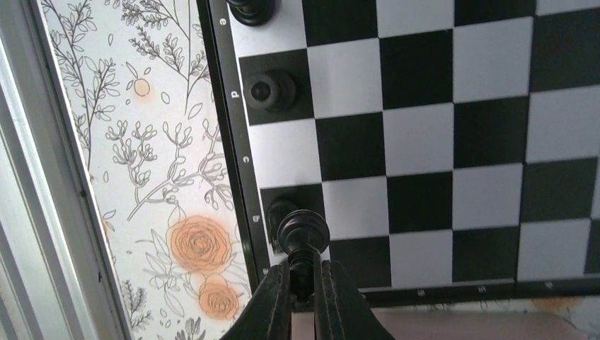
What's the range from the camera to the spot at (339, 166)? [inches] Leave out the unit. 5.8
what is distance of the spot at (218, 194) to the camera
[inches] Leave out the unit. 6.9
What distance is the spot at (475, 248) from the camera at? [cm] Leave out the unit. 15.5
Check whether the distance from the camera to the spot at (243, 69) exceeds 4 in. yes
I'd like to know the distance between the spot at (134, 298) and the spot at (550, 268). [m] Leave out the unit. 0.246
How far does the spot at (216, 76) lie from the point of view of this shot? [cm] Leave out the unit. 14.3
